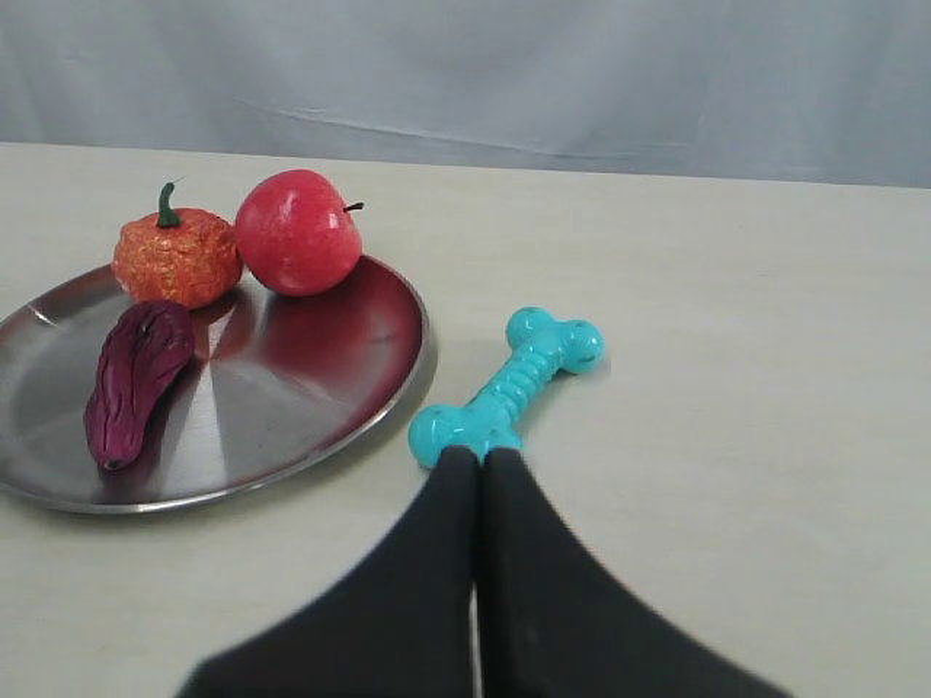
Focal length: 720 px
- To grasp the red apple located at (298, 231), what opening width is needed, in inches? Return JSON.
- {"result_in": 3.2}
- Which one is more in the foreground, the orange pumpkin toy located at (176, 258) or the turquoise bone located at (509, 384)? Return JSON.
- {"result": "turquoise bone"}
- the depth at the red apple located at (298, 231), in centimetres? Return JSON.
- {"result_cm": 45.2}
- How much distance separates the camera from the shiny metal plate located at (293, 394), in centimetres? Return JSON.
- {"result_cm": 40.7}
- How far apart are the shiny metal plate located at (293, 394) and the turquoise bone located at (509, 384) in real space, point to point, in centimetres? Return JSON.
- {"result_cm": 12.5}
